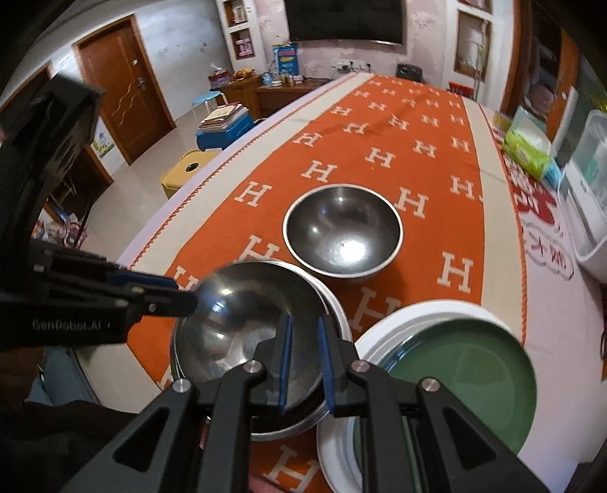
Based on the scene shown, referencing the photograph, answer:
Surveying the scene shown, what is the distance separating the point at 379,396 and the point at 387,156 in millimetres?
390

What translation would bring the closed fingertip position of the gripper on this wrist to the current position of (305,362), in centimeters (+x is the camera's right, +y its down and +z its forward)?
(0.0, 3.1, 1.5)

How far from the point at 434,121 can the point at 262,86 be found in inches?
86.38

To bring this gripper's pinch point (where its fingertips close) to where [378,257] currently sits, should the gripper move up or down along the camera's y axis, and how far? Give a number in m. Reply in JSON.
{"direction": "up", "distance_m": 0.040}

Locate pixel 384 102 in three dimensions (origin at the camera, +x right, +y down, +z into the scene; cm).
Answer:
(22.1, -43.9, 50.3)

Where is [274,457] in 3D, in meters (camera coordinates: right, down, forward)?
(-0.028, 0.177, 0.152)

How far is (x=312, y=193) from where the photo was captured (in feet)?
0.772

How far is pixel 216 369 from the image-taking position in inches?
6.01

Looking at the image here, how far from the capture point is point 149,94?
2005 millimetres

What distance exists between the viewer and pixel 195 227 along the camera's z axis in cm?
30.9

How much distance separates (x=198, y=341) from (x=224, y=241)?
156 mm

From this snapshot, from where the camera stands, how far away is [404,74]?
125.8 centimetres

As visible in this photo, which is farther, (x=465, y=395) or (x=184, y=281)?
(x=184, y=281)

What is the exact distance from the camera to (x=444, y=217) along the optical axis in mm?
273

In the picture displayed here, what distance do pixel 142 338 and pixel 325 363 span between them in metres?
0.257

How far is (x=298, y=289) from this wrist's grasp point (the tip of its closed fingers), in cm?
4.5

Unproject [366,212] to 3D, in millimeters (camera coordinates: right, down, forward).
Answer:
(63, -50, 227)

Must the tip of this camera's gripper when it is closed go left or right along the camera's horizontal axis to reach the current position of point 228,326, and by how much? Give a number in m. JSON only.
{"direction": "left", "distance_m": 0.062}

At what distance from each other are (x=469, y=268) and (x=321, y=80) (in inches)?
94.06

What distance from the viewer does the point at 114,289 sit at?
0.087 metres

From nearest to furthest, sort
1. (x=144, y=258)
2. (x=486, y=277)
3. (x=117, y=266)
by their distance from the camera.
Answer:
(x=117, y=266) < (x=486, y=277) < (x=144, y=258)

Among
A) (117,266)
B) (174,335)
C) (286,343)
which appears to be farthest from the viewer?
(174,335)

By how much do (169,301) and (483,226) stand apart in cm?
37.4

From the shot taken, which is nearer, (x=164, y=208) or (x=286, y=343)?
(x=286, y=343)

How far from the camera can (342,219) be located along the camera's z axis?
0.232 metres

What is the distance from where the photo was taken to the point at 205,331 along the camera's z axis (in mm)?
169
